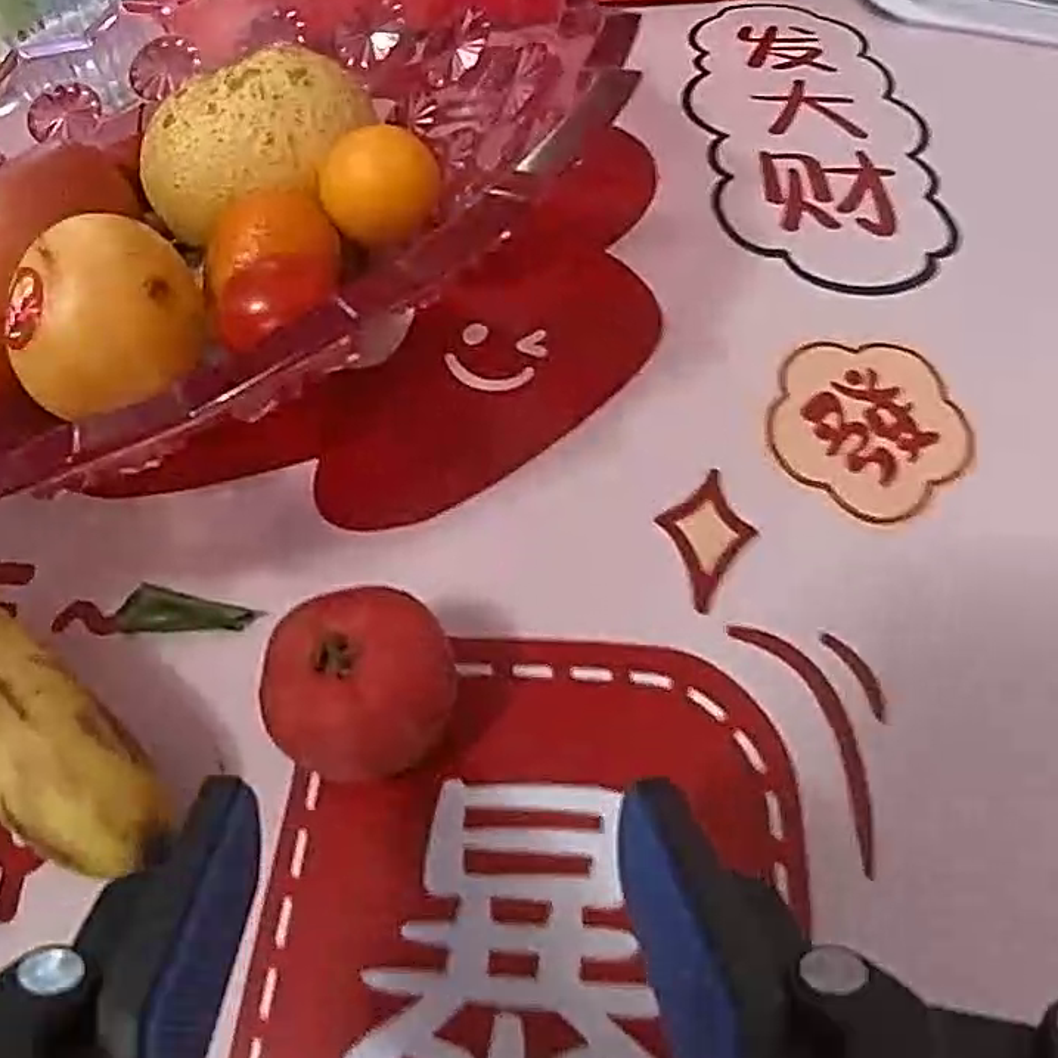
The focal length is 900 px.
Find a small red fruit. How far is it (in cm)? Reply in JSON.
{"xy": [356, 669], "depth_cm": 14.7}
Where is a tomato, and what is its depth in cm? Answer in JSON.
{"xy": [266, 295], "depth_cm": 19.3}
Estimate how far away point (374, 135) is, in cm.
21.1
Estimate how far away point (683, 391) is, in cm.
20.6
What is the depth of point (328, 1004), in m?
0.141
